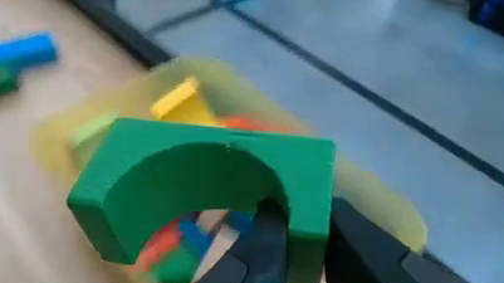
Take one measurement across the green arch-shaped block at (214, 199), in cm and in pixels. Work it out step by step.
Actual size ≈ 5.7 cm
Endpoints: (79, 178), (328, 218)
Apparent size = √((328 - 79)² + (218 - 178)²) = 252 px
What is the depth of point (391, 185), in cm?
138.0
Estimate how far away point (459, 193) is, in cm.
138.8
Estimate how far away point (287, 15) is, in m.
2.040
